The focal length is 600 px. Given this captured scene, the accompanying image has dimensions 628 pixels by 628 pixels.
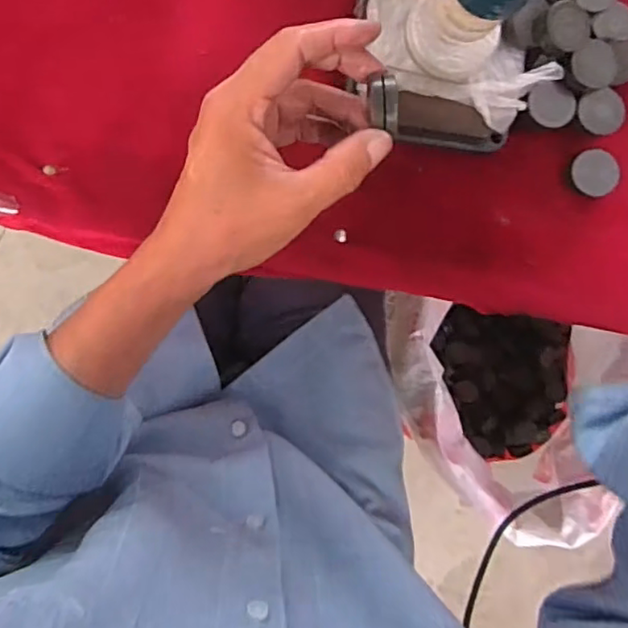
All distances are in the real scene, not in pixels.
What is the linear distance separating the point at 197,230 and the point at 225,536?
0.19 m

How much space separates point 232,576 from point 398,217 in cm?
24.1

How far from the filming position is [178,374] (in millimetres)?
503

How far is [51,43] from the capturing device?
390mm

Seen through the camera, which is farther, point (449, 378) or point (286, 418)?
point (449, 378)

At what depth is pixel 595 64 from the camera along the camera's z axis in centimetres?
38.4

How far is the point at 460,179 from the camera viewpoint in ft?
1.38

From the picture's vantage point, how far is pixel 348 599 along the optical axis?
1.170ft

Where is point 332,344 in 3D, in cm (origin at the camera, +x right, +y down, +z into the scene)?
(1.5, 2.1, 53.3)

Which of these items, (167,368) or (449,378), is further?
(449,378)

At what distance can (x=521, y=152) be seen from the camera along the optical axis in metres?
0.41

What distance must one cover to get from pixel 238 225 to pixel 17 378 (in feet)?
0.48

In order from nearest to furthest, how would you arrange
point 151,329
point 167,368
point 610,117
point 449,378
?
point 151,329
point 610,117
point 167,368
point 449,378

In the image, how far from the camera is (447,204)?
426mm

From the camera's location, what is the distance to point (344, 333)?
0.54m

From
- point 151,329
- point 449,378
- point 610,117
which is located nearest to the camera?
point 151,329

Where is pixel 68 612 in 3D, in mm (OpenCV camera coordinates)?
(-97, 112, 258)

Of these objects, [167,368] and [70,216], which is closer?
[70,216]

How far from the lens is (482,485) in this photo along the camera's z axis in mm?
651

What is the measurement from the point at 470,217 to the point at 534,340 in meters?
0.51

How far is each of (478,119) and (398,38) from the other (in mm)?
76

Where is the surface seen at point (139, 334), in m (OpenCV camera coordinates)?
(-0.090, 0.008, 0.312)

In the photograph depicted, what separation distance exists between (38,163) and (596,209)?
389mm
